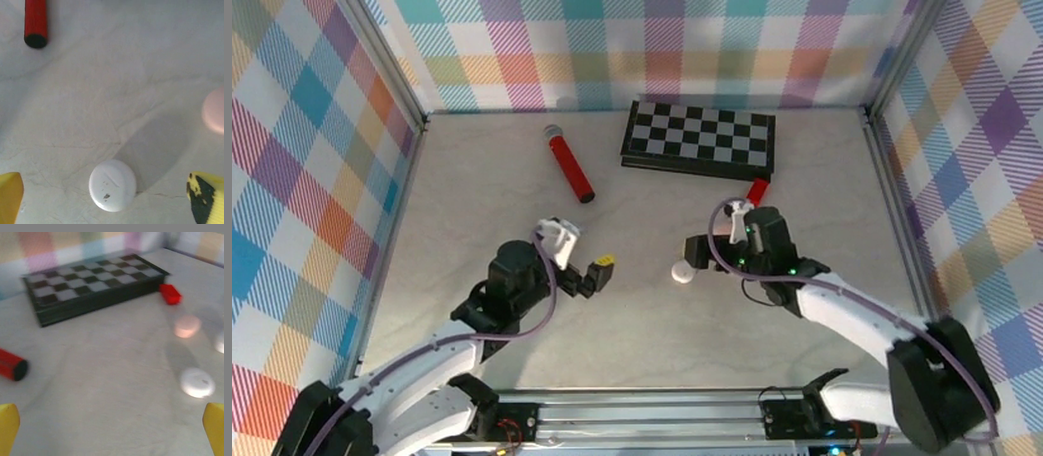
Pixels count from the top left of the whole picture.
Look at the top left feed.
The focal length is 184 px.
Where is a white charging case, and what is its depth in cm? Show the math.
Location: (113, 185)
Opposite edges: (112, 159), (112, 212)
Size in pixels = 212 - 159 = 53 px
Real size ≈ 5.0 cm
Depth = focal length · real size / size in pixels = 184 · 5.0 / 53 = 17.4 cm
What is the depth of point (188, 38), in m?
0.212
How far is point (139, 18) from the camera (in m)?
0.258
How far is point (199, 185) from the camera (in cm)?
8.2
